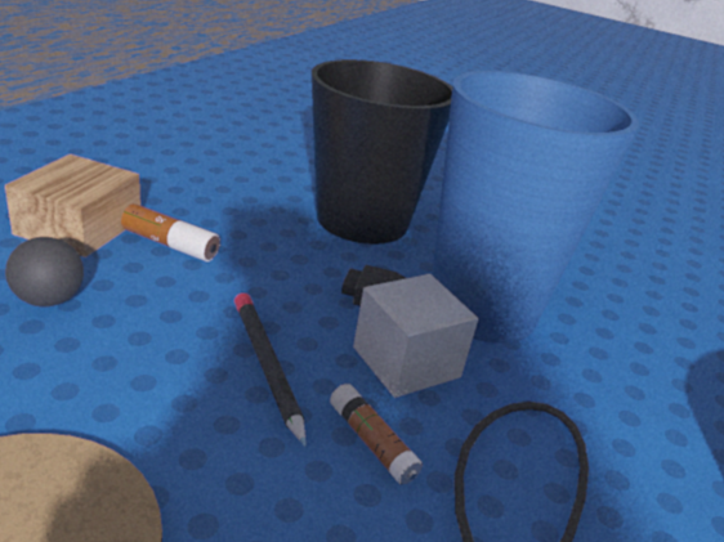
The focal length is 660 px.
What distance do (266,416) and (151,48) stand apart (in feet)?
9.117

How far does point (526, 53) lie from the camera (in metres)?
0.844

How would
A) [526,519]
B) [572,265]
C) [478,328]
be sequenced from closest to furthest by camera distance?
[526,519]
[478,328]
[572,265]

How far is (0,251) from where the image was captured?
12.31 inches

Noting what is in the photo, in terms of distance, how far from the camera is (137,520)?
0.199 m

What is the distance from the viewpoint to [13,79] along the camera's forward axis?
7.218 ft

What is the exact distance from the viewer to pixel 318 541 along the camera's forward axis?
20.6 cm

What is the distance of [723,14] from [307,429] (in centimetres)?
118.7

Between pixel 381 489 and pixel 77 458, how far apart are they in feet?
0.330

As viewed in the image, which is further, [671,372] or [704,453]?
[671,372]

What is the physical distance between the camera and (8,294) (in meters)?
0.287

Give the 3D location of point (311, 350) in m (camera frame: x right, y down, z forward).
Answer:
(-0.022, 0.034, 0.284)

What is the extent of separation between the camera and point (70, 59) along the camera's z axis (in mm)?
2448

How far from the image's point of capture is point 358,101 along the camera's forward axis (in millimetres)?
316

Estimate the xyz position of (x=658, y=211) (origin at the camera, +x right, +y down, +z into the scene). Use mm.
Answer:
(213, -42, 470)

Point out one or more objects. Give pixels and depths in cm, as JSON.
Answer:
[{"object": "plug", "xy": [365, 280], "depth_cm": 31.7}, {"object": "block", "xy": [72, 202], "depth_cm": 30.8}, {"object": "ball", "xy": [44, 272], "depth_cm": 26.6}, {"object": "battery", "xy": [376, 434], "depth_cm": 23.5}, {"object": "coaster", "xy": [54, 515], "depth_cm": 19.7}, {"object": "cube", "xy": [414, 334], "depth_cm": 24.9}]

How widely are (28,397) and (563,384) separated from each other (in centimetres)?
21.5

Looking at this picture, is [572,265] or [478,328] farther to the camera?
[572,265]
